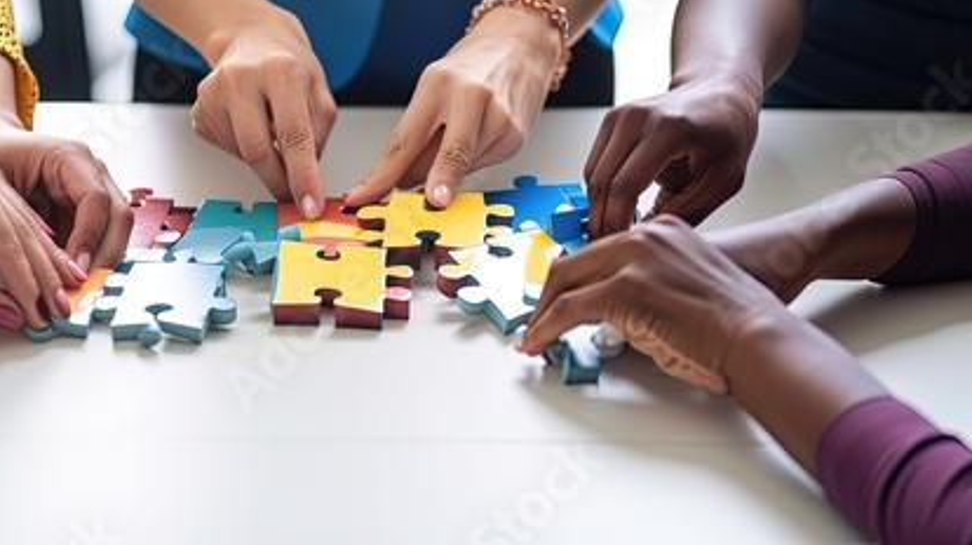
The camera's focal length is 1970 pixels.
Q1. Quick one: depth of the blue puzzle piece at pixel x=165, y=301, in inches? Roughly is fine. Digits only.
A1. 39

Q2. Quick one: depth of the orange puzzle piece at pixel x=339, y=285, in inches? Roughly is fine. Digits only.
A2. 40

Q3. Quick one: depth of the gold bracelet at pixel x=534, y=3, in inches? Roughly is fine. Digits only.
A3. 47

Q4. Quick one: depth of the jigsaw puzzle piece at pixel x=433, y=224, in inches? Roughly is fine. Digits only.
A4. 42

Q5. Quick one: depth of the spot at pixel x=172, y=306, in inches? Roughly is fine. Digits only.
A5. 39

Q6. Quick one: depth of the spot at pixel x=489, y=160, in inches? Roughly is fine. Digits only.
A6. 45

